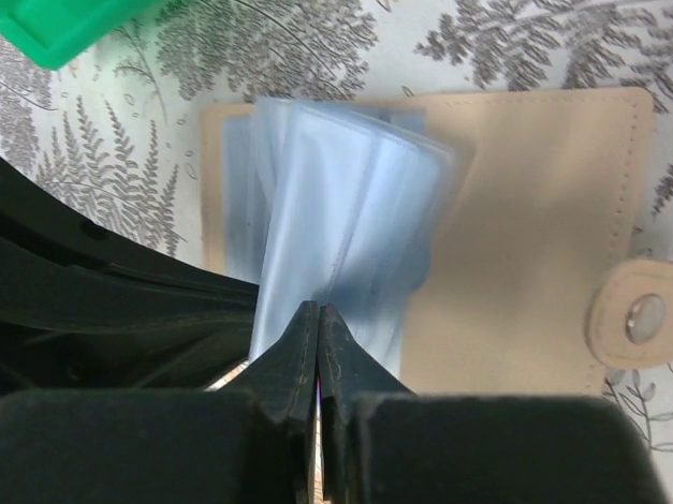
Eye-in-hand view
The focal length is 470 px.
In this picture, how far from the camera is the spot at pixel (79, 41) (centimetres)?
20.3 centimetres
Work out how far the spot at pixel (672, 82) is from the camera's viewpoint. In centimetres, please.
11.5 centimetres
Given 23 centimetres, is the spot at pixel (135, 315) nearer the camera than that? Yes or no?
yes
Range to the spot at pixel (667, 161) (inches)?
4.6 inches
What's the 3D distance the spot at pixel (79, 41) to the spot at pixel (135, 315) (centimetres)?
14.7 centimetres
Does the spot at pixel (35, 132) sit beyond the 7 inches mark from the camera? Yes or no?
yes
